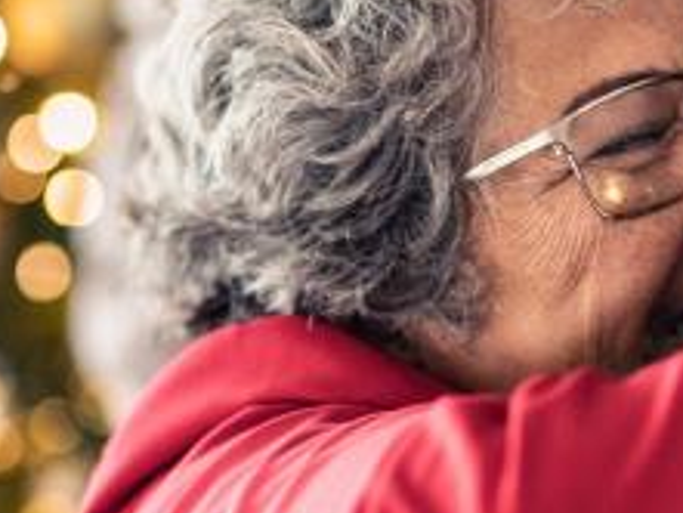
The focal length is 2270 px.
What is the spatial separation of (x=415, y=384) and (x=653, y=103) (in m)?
0.23

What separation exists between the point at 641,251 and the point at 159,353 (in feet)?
1.69

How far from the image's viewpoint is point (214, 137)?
4.71 ft

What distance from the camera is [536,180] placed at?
4.57 ft

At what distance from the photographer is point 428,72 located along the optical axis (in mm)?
1377

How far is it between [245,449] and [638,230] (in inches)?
11.3

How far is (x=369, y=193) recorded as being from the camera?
1.39 metres

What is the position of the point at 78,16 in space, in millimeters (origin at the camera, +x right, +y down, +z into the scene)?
(-275, -251, 2370)

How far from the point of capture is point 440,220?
4.57ft

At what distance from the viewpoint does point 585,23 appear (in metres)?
1.39

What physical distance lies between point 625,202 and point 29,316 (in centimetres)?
122

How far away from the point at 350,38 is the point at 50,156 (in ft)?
3.75

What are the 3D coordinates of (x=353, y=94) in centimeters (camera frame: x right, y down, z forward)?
(1, -10, 138)

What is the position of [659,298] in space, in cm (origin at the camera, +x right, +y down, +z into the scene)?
(20, 3, 145)

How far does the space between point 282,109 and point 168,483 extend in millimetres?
241

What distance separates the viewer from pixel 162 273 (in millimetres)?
1547

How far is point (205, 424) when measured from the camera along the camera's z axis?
135 cm

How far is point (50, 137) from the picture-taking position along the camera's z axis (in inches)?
97.0
